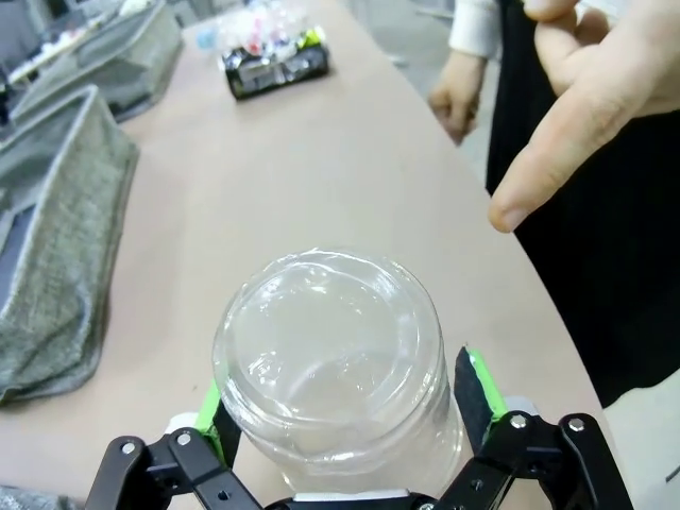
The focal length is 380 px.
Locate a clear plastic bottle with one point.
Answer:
(328, 352)

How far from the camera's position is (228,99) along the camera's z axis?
16.20 inches

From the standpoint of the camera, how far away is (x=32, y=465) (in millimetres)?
179

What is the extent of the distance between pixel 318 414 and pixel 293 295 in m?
0.036

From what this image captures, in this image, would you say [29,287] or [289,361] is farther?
[29,287]

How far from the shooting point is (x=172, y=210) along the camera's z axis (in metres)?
0.301

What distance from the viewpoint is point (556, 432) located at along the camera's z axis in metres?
0.086

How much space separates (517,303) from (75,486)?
287 millimetres

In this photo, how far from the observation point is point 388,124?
319 mm

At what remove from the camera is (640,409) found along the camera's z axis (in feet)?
2.931

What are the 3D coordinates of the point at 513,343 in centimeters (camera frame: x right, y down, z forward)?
(9.2, 4.2, 18.5)

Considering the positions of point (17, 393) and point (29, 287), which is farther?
point (17, 393)

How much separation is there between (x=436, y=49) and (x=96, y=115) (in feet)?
8.385

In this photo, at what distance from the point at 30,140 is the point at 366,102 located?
37.7cm

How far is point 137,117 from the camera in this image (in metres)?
0.439

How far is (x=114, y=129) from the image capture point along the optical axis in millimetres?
309

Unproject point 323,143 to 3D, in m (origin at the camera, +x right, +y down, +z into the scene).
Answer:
(-0.011, -0.101, 0.317)
